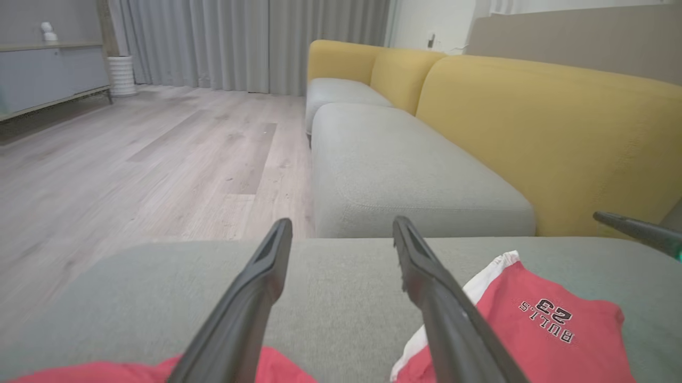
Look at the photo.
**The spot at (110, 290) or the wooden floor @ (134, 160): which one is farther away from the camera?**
The wooden floor @ (134, 160)

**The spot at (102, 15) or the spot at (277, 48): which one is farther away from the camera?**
The spot at (277, 48)

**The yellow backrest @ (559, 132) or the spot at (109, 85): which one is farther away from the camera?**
The spot at (109, 85)

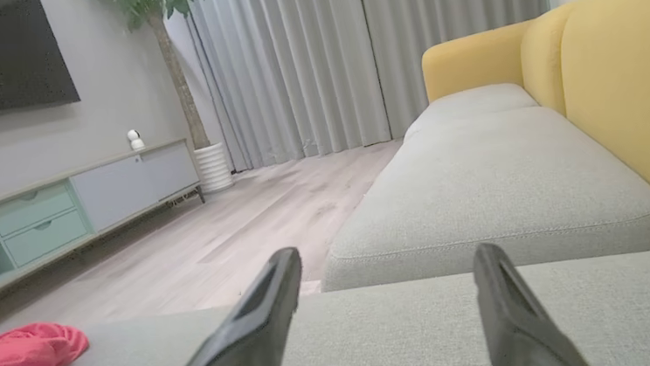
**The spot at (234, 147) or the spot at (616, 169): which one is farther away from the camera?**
The spot at (234, 147)

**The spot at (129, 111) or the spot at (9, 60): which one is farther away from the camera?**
The spot at (129, 111)

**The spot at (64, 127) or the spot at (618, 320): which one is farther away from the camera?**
The spot at (64, 127)

